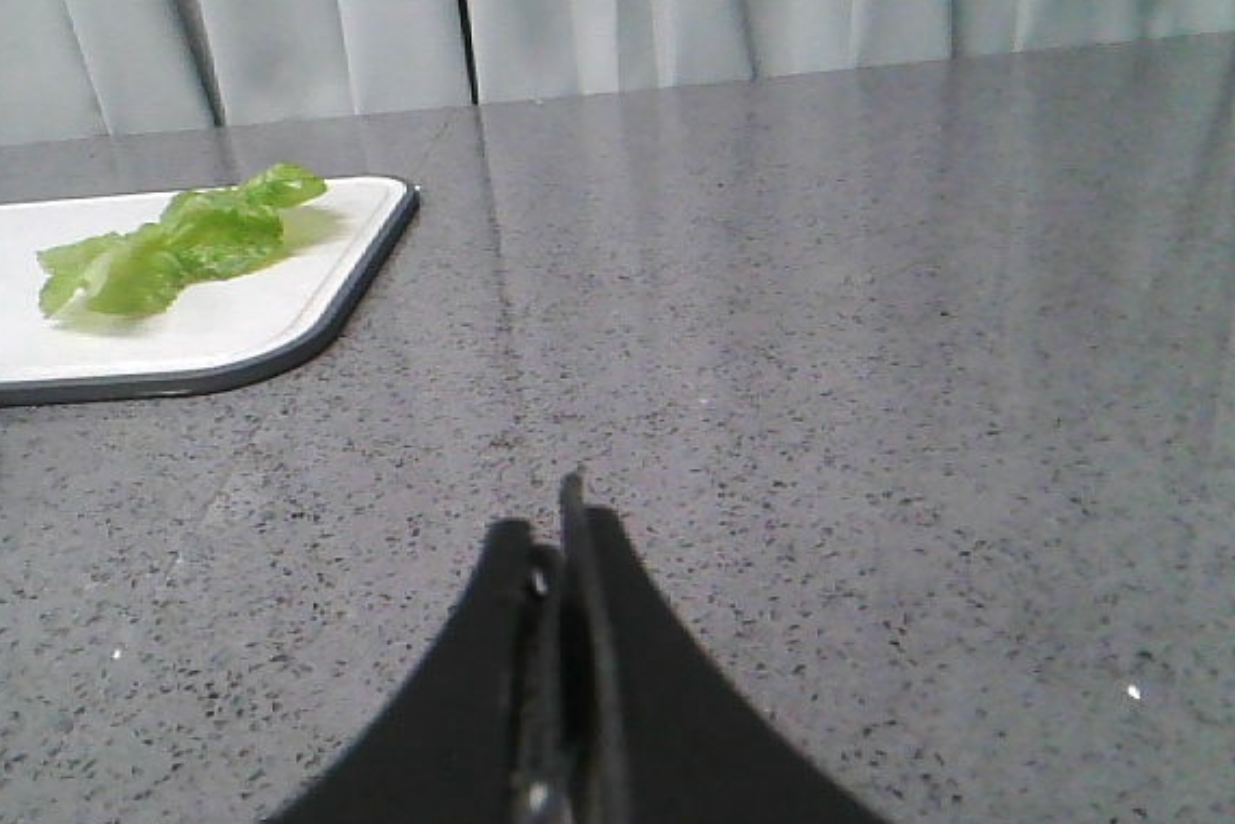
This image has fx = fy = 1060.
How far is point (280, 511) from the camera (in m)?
0.31
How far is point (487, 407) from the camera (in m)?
0.35
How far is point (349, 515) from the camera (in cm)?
30.4
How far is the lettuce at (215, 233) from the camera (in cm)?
46.3
